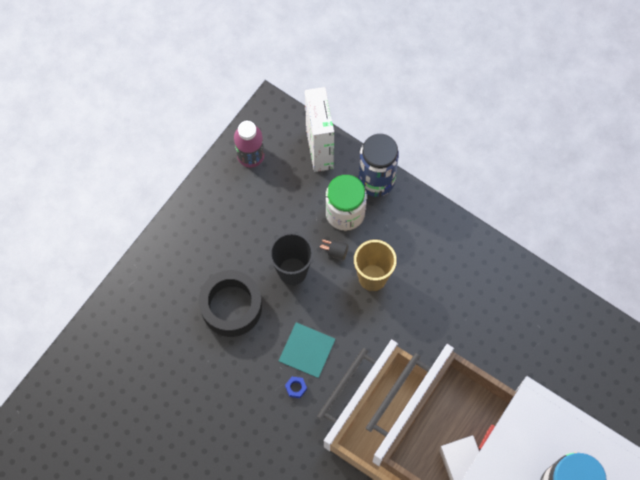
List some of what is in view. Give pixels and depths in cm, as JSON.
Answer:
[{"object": "box", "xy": [319, 129], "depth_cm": 202.7}, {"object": "jar", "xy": [378, 164], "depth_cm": 202.9}]

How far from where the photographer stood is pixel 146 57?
305.4 centimetres

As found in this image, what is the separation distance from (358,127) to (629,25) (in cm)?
76.2

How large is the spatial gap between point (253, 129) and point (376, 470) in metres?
0.62

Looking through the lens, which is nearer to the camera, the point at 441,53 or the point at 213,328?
the point at 213,328

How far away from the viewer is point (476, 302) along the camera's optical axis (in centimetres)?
209.8

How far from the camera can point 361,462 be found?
193.7cm

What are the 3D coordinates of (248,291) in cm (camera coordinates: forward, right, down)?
(208.3, -12.5, 9.0)

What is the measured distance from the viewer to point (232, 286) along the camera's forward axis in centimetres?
210.6

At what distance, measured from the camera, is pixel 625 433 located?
2.02 metres

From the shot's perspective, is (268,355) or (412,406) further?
(268,355)

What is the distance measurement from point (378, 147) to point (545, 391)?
523mm

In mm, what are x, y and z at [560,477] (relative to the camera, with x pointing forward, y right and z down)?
(1617, 327, 323)

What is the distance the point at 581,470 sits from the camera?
1620 mm

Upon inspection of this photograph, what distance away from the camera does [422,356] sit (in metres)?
2.07

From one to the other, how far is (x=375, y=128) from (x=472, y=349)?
40.90 inches

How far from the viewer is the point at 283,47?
10.049ft

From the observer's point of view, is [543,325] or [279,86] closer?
[543,325]
